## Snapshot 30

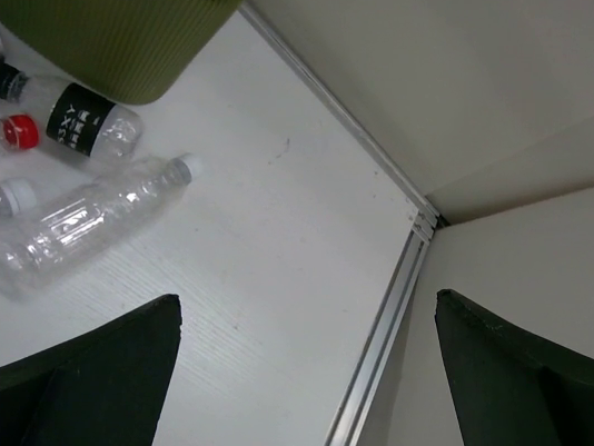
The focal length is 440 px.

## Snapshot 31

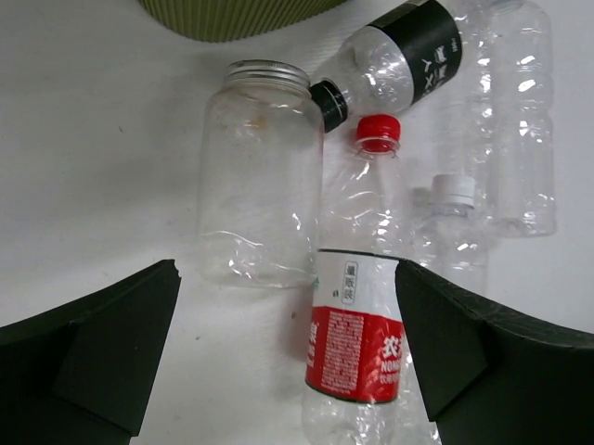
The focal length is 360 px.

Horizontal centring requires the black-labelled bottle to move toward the left.
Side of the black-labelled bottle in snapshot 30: left.
